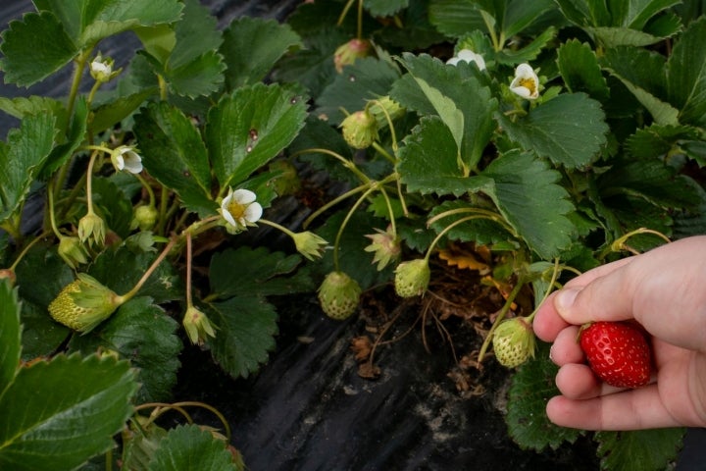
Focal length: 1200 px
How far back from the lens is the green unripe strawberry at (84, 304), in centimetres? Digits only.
54.9

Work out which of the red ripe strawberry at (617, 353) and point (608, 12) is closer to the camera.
red ripe strawberry at (617, 353)

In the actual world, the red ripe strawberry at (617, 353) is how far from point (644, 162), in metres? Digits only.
0.123

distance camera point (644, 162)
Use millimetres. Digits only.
610

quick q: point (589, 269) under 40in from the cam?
Yes

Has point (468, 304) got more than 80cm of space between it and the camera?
No

